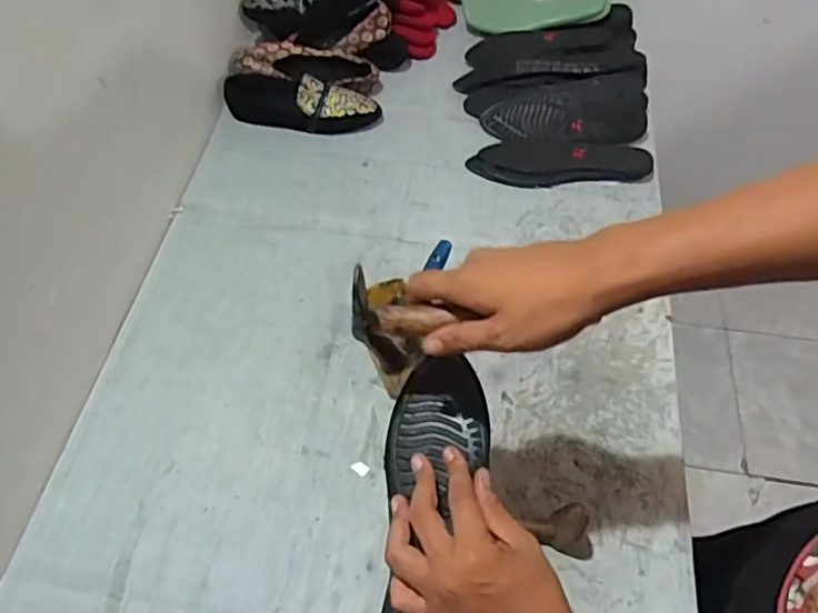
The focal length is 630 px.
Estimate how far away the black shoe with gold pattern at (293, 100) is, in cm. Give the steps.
Endpoints: (223, 91), (382, 115)
True size ≈ 25.2 cm
Size in pixels = sqrt((382 - 223)^2 + (115 - 91)^2) = 161 px
Distance = focal length * true size / size in pixels = 630 * 25.2 / 161 = 98.6 cm
